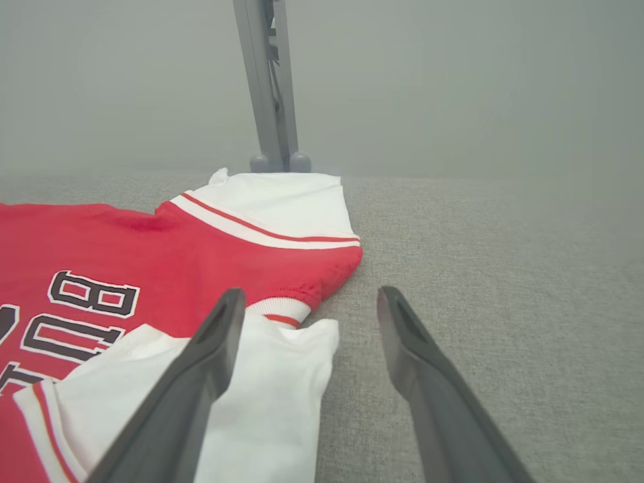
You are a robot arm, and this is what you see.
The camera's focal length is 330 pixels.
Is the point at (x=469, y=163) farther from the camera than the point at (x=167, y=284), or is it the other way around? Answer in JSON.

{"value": "point at (x=469, y=163)"}

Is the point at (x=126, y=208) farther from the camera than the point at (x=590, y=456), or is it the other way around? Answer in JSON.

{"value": "point at (x=126, y=208)"}

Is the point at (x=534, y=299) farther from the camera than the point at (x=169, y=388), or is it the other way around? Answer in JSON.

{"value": "point at (x=534, y=299)"}

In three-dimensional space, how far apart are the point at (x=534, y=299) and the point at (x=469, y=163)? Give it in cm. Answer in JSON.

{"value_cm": 43.4}

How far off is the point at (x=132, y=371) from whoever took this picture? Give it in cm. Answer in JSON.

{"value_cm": 13.7}

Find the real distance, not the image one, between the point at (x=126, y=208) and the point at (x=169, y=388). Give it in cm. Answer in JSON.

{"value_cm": 26.9}

